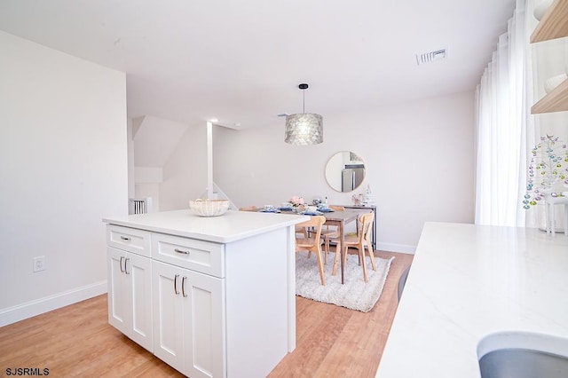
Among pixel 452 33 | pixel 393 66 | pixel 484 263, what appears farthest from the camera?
pixel 393 66

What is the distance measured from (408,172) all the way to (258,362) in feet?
11.9

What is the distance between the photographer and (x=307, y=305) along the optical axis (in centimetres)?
242

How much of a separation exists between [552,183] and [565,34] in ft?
2.29

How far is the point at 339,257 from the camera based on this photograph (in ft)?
12.4

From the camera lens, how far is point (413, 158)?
409 cm

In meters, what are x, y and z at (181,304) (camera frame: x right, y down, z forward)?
(-0.55, 0.63, 1.41)

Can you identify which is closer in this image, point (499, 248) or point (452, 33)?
point (499, 248)

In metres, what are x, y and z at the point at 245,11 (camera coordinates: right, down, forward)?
(-0.28, -1.29, 1.90)

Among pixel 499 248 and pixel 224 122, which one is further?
pixel 224 122

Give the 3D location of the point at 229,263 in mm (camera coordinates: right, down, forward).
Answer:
(-263, 358, 1258)

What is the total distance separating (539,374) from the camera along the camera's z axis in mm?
478

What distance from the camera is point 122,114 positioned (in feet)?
9.61

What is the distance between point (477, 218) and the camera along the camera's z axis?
3020 mm

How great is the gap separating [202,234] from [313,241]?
6.45 feet

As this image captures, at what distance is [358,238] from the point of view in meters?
3.17

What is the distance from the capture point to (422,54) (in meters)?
2.54

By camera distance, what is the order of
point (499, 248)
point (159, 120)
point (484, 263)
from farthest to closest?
point (159, 120), point (499, 248), point (484, 263)

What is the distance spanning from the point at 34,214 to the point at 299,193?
3.80 meters

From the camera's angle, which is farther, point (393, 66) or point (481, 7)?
point (393, 66)

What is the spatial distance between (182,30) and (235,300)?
6.93 ft

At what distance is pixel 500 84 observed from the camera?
2330 mm

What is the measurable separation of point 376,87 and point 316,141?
3.56ft
